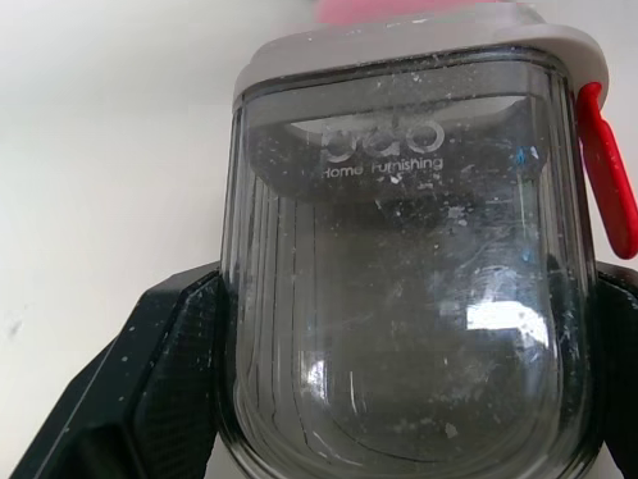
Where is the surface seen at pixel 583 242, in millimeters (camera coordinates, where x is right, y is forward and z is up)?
(42, 77, 0)

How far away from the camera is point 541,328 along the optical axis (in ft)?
0.236

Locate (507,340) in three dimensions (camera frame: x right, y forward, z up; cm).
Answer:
(2.8, 7.3, -1.5)

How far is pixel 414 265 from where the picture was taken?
81 millimetres

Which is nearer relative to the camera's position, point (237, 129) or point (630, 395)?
point (630, 395)

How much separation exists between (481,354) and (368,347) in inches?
0.68

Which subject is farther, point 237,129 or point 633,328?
point 237,129

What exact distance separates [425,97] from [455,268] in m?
0.031

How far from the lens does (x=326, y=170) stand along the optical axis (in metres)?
0.089

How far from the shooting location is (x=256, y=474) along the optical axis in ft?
0.254

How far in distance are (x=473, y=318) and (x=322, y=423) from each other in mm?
28

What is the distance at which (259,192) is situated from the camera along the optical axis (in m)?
0.091

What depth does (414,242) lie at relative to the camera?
82mm

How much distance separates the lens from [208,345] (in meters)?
0.084

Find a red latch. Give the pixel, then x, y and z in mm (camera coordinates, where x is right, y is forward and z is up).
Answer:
[610, 186], at (50, 83, 9)

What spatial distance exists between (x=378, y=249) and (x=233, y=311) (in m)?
0.026

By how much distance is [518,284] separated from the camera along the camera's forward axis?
75 mm

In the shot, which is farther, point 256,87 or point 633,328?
point 256,87
